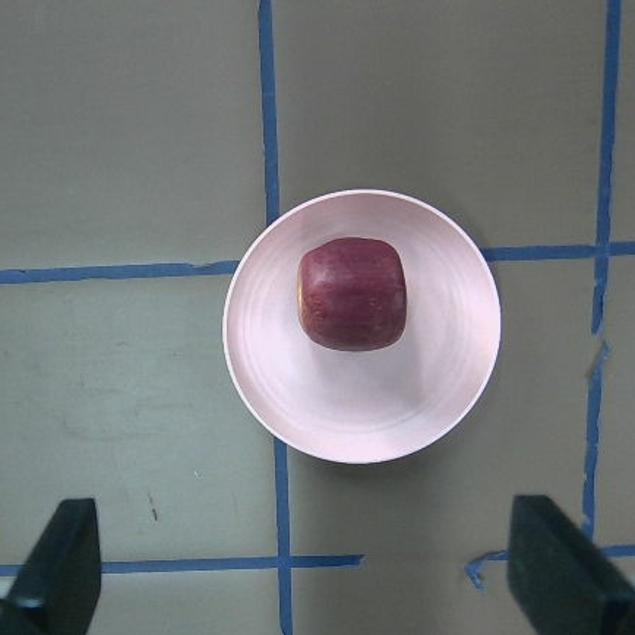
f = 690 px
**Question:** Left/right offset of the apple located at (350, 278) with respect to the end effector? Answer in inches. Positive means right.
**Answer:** +1.7

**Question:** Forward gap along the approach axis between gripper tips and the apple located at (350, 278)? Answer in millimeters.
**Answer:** 282

